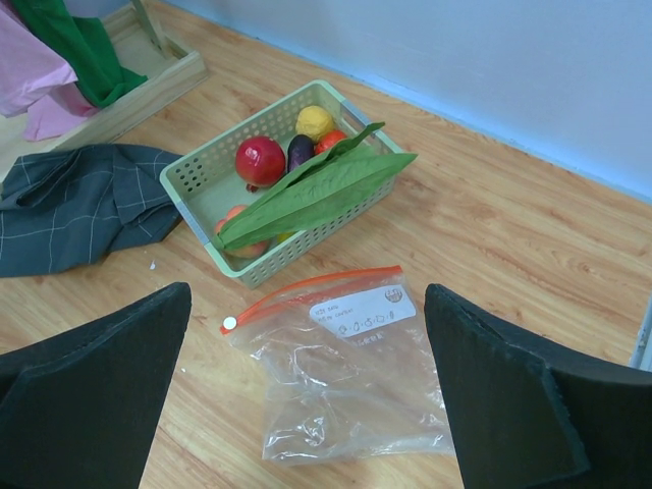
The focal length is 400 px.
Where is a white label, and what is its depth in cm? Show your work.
Pixel: (359, 313)
Opposite edges: (357, 293), (367, 330)
Size in pixels = sqrt((367 - 357)^2 + (330 - 293)^2) = 38 px
Physical size ≈ 5.0 cm
Distance from the camera = focal length * physical size / size in pixels = 400 * 5.0 / 38 = 52.6 cm
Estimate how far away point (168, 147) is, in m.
0.693
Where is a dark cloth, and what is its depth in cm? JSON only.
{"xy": [75, 206], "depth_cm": 60.8}
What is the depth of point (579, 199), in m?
0.607
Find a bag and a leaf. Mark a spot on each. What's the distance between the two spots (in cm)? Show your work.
Bag: at (340, 343), depth ≈ 46.3 cm
Leaf: at (318, 199), depth ≈ 49.6 cm
Difference across the image ≈ 17.4 cm
Depth difference = 49.6 - 46.3 = 3.3 cm
Distance = sqrt(difference across the image^2 + depth difference^2) = sqrt(17.4^2 + 3.3^2) = 17.7 cm
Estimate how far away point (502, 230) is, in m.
0.589
